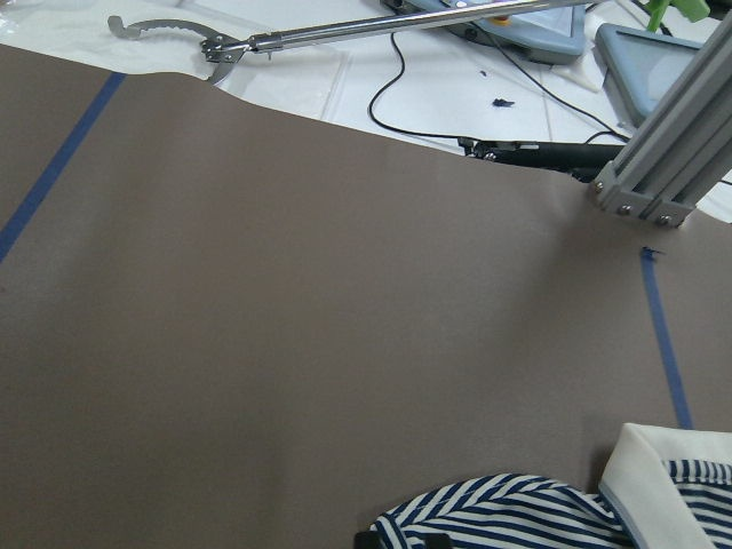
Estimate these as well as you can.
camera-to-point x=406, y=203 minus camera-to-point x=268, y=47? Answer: About -19.8 cm.
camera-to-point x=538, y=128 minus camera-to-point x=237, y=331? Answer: About 35.7 cm.
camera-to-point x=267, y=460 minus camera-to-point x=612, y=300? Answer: About -10.7 cm.
